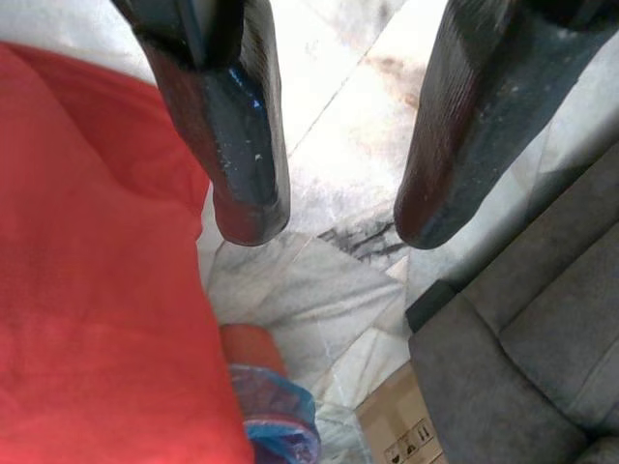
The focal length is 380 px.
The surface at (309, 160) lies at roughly 68.4 centimeters from the camera.
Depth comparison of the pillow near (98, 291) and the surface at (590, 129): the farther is the surface at (590, 129).
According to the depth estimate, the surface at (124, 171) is 44.2 centimeters from the camera.
